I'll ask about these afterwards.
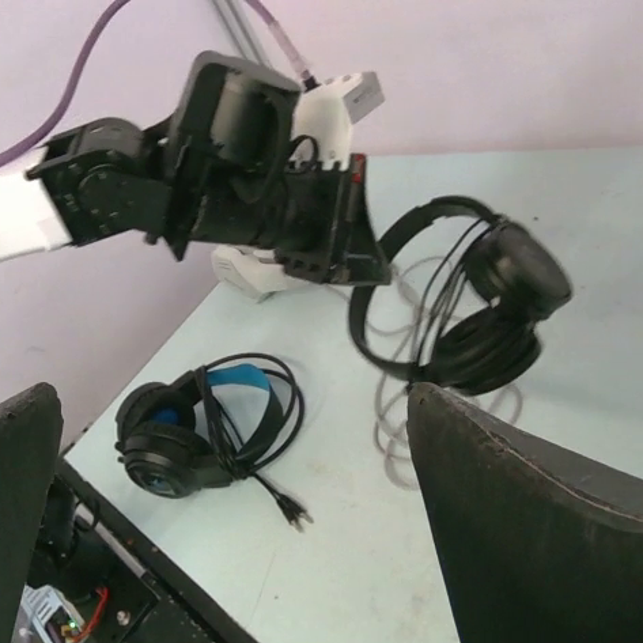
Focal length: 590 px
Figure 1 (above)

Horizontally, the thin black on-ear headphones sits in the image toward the right.
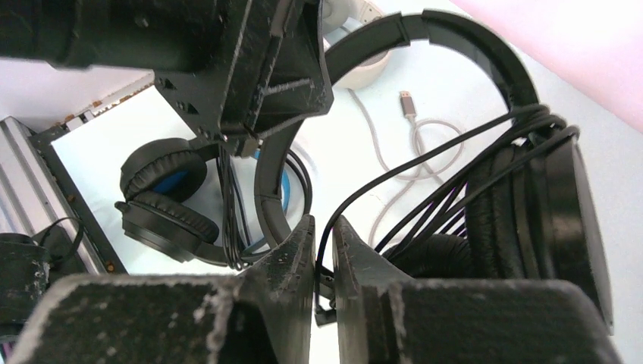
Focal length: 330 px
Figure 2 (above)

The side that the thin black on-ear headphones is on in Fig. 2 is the right.
